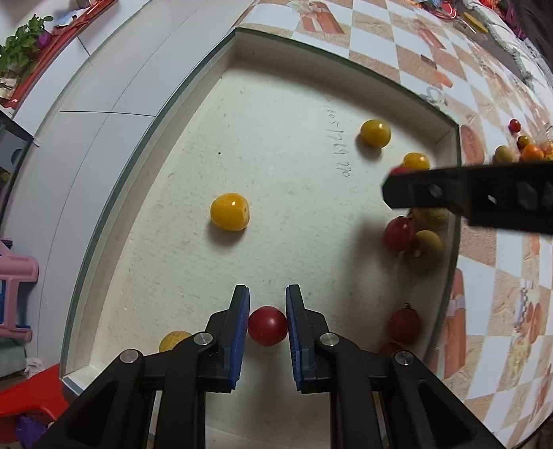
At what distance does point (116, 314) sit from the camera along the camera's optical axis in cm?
12.8

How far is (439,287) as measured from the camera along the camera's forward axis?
13.2 cm

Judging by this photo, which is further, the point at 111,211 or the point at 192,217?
the point at 192,217

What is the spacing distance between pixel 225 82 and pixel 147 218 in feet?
0.410

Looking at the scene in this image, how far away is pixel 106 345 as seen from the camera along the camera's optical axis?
0.122 metres

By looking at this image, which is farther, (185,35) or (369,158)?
(185,35)

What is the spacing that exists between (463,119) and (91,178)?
1073mm

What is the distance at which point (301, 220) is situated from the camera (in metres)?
0.153

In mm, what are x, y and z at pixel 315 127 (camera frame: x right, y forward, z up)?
(29, 171, 72)

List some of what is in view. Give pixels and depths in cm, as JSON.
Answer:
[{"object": "white tray", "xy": [290, 125], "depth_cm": 16.9}, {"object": "red cherry tomato", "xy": [267, 325], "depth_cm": 10.9}]

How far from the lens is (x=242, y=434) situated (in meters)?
0.118

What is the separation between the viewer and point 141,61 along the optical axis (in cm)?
87.7

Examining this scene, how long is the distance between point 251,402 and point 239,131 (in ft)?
0.601

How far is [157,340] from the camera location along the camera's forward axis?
128mm

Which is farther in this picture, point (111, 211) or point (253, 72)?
point (253, 72)

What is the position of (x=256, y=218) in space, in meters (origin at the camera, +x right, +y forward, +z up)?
(-0.012, 0.151, 0.004)

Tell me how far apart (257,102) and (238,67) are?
1.91 inches

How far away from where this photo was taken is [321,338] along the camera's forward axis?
3.03 inches
